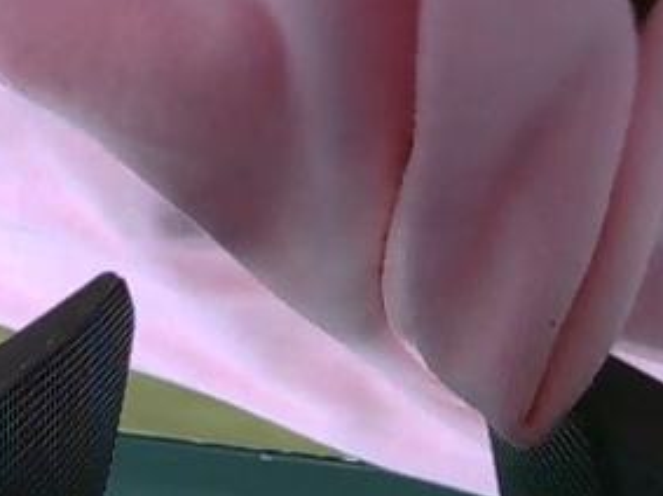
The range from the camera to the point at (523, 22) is 9 centimetres.
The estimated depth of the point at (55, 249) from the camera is 18 centimetres.
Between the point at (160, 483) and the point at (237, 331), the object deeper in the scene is the point at (160, 483).
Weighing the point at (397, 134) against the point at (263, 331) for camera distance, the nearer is the point at (397, 134).
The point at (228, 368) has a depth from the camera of 19 centimetres.
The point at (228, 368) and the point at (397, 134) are 10 centimetres apart.
